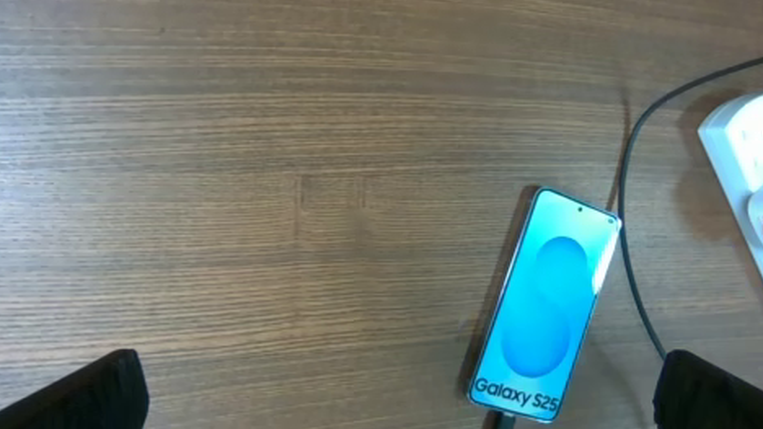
Q1. Name the side of the phone where the socket isn't, left or right.
A1. Left.

Q2. If the phone gets towed away from the middle of the image, which side goes last, left or right?
A2. Left.

Q3. Cropping in from just one edge, from which edge, top or bottom, would the socket survive longer than the phone?
A3. Bottom.

Q4. If the socket were pushed a little toward the left edge of the frame, would it get farther from the centre?
A4. No.

